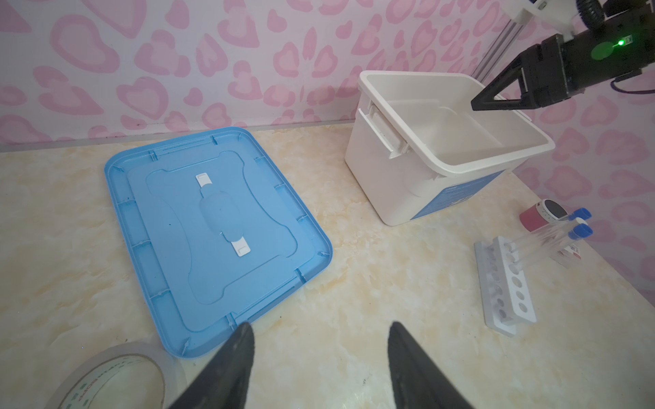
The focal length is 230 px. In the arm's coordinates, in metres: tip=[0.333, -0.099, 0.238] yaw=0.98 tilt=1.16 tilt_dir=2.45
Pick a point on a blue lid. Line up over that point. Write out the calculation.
Blue lid: pixel (228, 243)
Spot straight below the gripper: (271, 380)
Offset right in the picture ≈ -0.084 m
Offset up in the picture ≈ 0.156 m
Picture right, in the arm's axes = (cos(yaw), sin(yaw)) = (cos(0.98), sin(0.98)) = (0.557, 0.830)
Picture up, in the arm's axes = (-sin(yaw), cos(yaw)) = (-0.830, 0.557)
Move = offset right · picture right + offset up · picture up = -0.084 · (0.557, 0.830) + 0.156 · (-0.830, 0.557) = (-0.176, 0.017) m
Goal = tip + move = (0.333, -0.099) + (-0.176, 0.017) = (0.157, -0.082) m
Distance to move = √((-0.176)² + 0.017²) = 0.177 m
Lined up before the move (within 0.02 m)? 0.177 ≥ 0.02, so no
